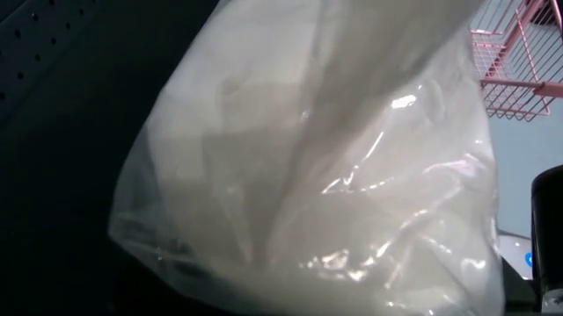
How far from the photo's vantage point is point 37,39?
0.276 meters

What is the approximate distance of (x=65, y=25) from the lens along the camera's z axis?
301 millimetres
